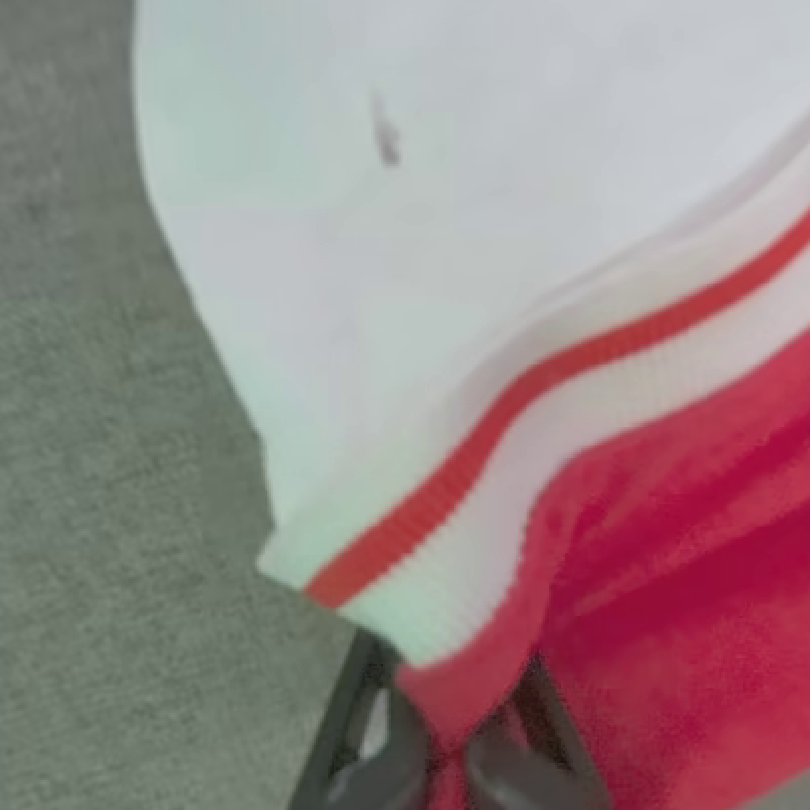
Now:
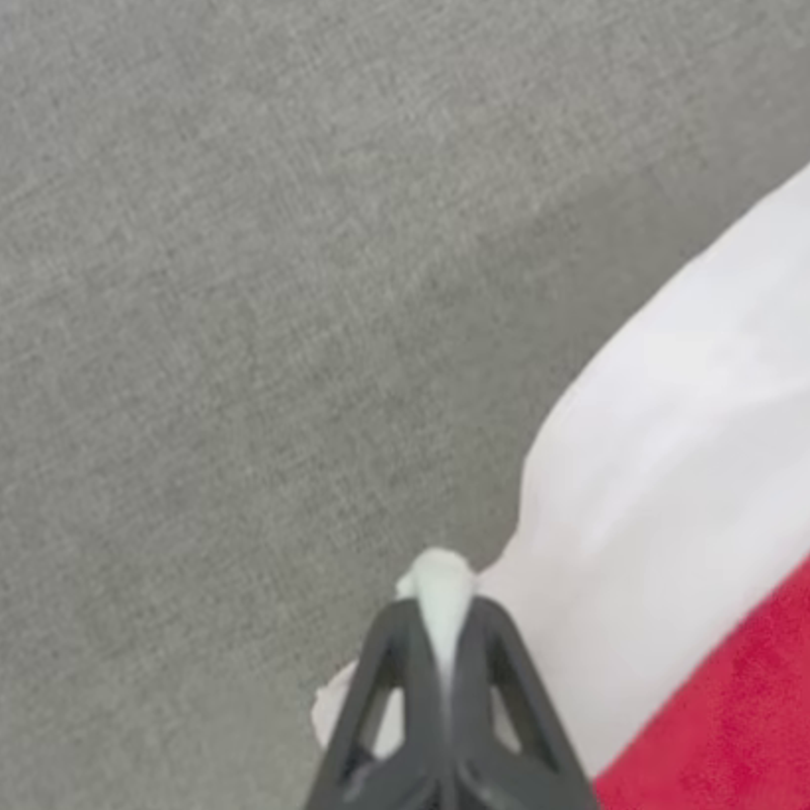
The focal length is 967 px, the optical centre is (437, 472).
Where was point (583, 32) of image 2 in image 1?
out of view
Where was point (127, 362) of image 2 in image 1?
out of view
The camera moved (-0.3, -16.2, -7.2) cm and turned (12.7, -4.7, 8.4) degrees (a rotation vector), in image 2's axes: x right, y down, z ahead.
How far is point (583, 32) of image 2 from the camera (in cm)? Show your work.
Same point in image 1: out of view, so can't triangulate
Estimated depth ≈ 21.2 cm
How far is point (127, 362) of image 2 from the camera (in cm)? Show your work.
Same point in image 1: out of view, so can't triangulate
Estimated depth ≈ 21.1 cm
